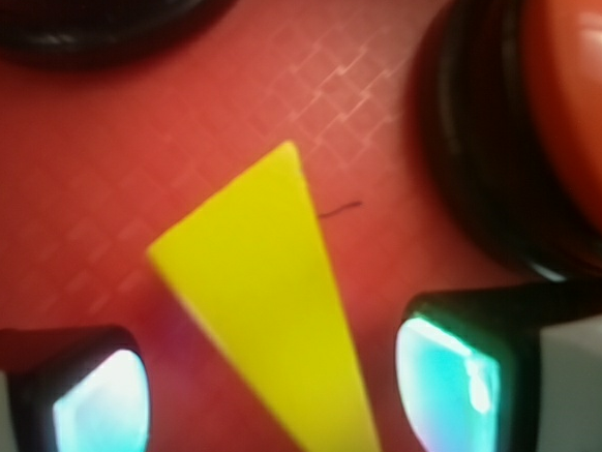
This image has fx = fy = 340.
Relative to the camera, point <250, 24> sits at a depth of 87 millimetres.
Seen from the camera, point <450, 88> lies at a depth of 79 millimetres.
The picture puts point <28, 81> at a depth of 79 millimetres.
